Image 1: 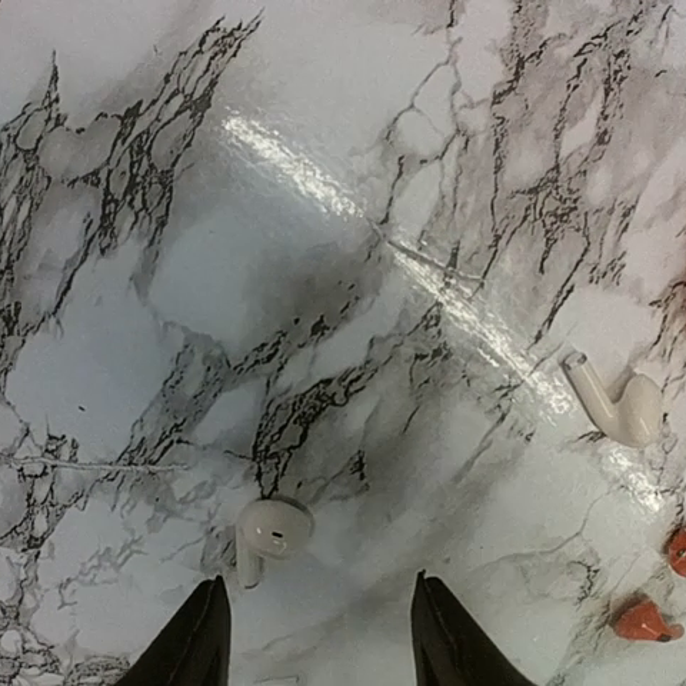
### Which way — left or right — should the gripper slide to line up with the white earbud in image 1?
right

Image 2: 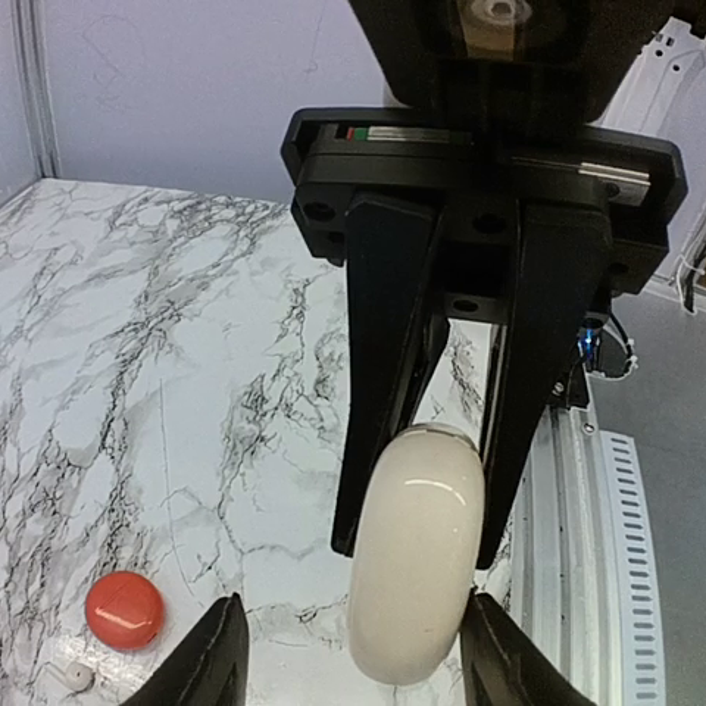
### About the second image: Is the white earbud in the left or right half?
left

